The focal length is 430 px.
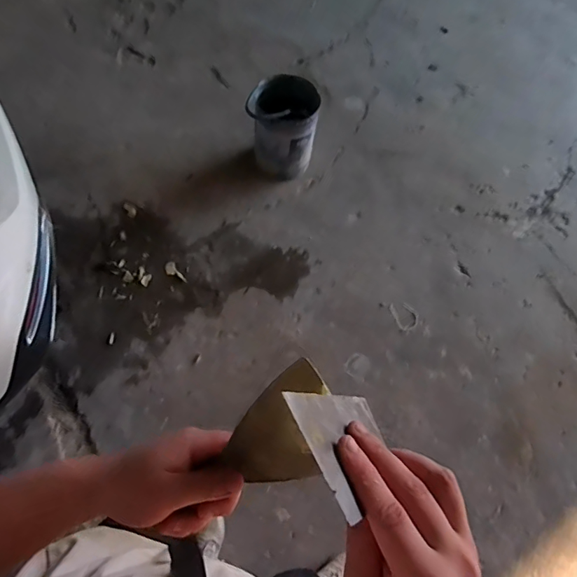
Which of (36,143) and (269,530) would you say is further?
(36,143)

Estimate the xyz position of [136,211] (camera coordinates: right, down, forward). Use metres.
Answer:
(-0.664, -0.334, 1.860)

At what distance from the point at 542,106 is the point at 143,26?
7.470 feet

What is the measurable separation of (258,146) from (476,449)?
148.2 cm

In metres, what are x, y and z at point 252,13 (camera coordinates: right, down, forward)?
(-0.205, -1.566, 2.430)

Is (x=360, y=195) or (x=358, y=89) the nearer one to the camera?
(x=360, y=195)

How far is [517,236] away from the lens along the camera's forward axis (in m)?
1.961

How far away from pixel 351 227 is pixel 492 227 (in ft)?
2.180

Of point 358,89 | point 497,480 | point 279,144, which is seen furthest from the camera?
point 358,89

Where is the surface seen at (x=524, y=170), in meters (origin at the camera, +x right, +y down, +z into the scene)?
(1.185, -0.594, 2.146)

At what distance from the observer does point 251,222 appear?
1872mm

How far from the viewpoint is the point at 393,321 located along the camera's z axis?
1.723 meters

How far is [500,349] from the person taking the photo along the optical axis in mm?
1695

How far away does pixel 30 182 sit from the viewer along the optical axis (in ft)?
3.741

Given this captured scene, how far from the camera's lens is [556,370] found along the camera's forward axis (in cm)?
168.6

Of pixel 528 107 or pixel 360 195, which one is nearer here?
pixel 360 195

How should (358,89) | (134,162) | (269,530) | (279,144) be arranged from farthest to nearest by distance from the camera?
(358,89) → (134,162) → (279,144) → (269,530)

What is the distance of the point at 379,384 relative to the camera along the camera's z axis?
5.301 ft

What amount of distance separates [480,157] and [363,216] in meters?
0.740

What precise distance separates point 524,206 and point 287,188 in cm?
114.3

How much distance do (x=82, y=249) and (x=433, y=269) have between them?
1.472 meters

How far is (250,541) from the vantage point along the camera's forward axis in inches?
53.45

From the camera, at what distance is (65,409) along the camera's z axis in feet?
4.861
